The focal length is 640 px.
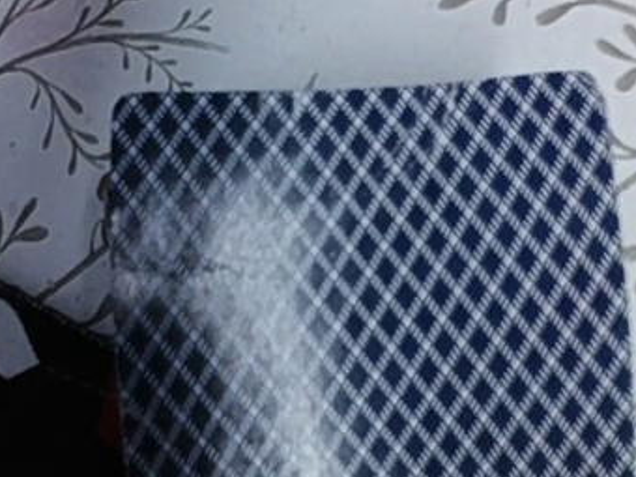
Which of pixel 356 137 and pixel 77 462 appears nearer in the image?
pixel 356 137

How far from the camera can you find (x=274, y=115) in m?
0.07

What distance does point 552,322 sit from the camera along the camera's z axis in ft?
0.22

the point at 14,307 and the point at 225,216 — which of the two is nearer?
the point at 225,216

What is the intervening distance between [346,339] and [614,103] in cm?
6.5

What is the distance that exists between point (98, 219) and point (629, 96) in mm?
93

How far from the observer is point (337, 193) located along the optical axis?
0.07 metres

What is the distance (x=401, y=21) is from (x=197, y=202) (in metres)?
0.05

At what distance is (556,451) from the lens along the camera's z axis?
66 millimetres

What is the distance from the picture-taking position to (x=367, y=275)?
0.07m

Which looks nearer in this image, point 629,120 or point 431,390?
point 431,390

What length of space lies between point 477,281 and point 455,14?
2.09 inches

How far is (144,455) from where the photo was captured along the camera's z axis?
0.07m

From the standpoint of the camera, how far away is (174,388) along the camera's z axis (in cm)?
6.8

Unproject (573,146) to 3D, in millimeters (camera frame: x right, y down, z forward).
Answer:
(31, -11, 72)

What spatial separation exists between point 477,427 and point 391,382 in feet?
0.04

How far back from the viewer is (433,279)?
7.0cm

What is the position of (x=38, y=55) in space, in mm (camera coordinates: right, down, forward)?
(-52, -33, 107)

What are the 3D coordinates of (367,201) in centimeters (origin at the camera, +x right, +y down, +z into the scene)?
(0.6, -0.4, 7.2)

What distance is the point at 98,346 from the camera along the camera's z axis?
0.10 metres
